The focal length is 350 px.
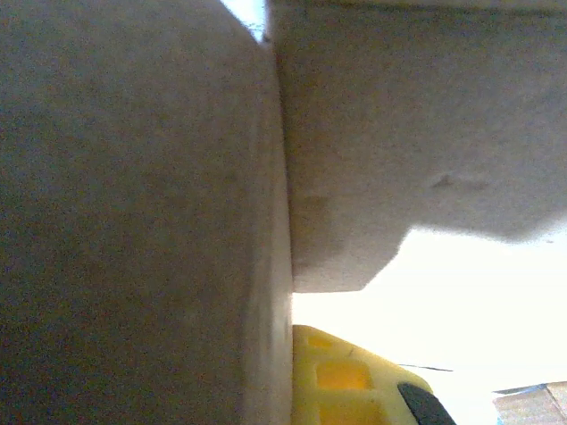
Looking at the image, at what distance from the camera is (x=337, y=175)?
0.059m

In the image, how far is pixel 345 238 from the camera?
7.7 cm

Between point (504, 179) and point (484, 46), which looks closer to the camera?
point (484, 46)

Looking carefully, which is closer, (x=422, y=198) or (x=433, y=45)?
(x=433, y=45)

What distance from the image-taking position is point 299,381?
0.064 meters

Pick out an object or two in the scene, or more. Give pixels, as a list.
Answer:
- cardboard (131, 221)

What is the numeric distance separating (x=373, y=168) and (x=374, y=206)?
0.011 metres

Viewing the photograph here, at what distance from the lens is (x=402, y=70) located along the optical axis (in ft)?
0.139

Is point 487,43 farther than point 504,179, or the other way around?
point 504,179

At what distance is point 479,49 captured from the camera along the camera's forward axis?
1.57 inches

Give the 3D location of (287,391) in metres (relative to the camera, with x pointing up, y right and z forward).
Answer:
(-0.030, 0.001, 0.058)

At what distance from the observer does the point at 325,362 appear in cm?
7.2

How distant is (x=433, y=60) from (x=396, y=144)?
0.014m

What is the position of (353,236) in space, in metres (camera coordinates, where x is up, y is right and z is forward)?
(-0.005, 0.015, 0.076)

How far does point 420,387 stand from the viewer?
6.2 centimetres

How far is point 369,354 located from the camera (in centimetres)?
7.4

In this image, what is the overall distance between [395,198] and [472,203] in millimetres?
15
